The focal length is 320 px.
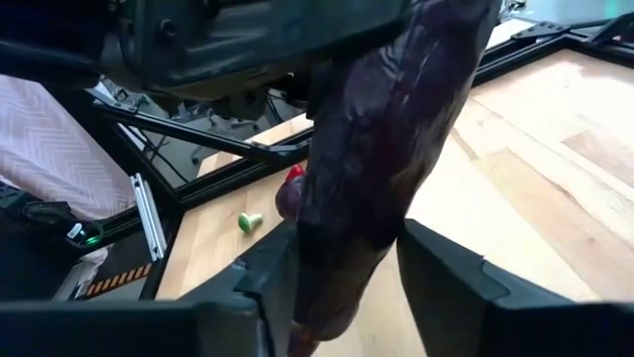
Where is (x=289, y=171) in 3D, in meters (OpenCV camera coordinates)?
(-0.046, -0.012, 0.550)

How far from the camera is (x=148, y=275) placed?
49.3 cm

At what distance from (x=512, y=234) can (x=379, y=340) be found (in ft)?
0.524

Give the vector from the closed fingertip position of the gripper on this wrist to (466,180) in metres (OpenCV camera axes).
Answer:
(0.165, -0.015, 0.266)

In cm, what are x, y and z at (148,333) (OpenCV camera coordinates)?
(-1.8, 1.7, 3.4)

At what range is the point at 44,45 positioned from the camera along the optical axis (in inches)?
3.48

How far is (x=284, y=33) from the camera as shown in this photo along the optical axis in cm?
8.5

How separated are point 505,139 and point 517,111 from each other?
2.36 inches

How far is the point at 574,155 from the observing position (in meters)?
0.340

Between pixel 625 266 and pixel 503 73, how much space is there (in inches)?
13.84

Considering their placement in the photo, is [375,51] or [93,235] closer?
[375,51]

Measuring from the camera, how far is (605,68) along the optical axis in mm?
419

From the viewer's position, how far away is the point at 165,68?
94 mm

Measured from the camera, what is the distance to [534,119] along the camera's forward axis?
403 mm

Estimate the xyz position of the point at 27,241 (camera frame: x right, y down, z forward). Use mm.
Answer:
(-511, 112, 561)

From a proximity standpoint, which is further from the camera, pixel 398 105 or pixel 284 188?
pixel 284 188

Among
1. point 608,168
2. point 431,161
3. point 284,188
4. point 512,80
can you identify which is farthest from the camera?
point 512,80

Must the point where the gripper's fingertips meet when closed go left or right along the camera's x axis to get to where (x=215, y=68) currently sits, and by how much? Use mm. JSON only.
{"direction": "left", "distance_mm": 40}

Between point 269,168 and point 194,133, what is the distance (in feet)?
0.445

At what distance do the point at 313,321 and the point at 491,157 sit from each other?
35.6 centimetres

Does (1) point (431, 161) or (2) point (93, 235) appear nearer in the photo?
(1) point (431, 161)

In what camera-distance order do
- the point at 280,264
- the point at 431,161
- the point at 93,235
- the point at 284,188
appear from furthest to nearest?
the point at 93,235 > the point at 284,188 > the point at 431,161 > the point at 280,264

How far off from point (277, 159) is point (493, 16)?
48.7 cm

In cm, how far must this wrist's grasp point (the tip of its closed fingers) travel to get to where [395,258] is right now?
24.7

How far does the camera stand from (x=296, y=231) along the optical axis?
9.2cm

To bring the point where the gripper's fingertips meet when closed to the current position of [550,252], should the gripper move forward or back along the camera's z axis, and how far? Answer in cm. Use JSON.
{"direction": "forward", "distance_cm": 16.7}

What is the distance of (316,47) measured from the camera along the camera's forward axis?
8.3 cm
